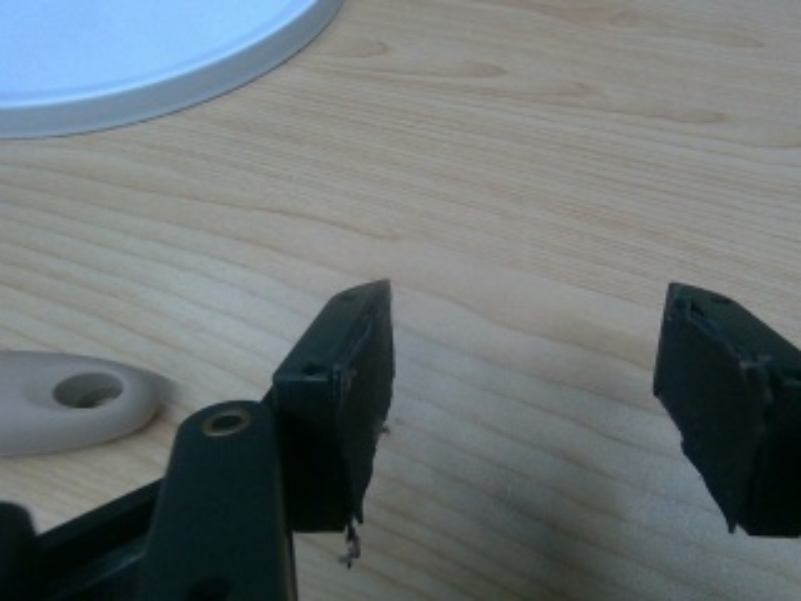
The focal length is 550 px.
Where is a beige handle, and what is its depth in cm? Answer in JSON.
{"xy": [28, 401], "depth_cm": 11.5}
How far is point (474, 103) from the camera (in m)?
0.202
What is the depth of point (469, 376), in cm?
13.7
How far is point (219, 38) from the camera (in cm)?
20.9
